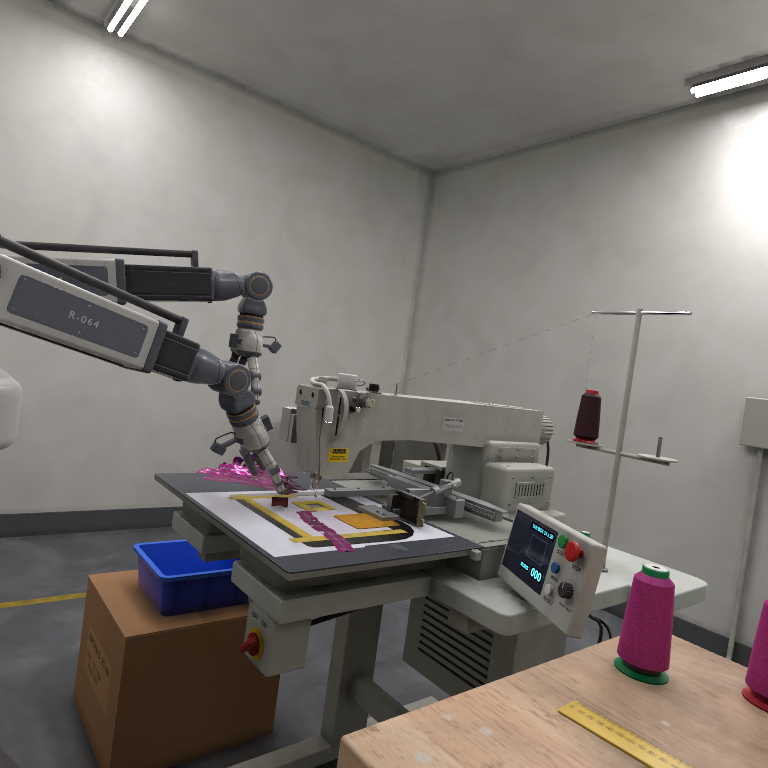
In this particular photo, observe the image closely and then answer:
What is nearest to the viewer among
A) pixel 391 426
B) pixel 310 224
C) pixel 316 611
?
pixel 316 611

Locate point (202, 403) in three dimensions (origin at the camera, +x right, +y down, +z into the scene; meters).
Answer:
(-1.119, 0.120, 3.516)

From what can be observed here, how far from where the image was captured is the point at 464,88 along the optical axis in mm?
3114

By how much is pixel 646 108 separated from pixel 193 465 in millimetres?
3291

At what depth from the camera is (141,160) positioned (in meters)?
3.16

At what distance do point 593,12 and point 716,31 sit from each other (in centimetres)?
52.2

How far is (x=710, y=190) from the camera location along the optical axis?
2.84 metres

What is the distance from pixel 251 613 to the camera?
965 millimetres

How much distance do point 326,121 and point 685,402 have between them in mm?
2793

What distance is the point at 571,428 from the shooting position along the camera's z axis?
3.32 metres

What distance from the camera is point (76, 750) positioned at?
1.52m

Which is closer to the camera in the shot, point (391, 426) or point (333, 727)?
point (391, 426)

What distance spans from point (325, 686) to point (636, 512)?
6.109 feet

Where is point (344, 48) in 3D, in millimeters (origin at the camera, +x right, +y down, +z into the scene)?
(-200, -1696, 2882)

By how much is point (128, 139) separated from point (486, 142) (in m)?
2.19

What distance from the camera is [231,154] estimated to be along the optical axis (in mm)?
3468

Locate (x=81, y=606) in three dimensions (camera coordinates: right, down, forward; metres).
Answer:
(-1.227, 0.902, 2.312)

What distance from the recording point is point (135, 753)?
1443 mm

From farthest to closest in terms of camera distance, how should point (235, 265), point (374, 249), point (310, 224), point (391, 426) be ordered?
point (374, 249) > point (310, 224) > point (235, 265) > point (391, 426)

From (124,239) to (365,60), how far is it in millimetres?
1613

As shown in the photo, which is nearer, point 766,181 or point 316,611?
point 316,611

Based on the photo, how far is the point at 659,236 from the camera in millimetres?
3021
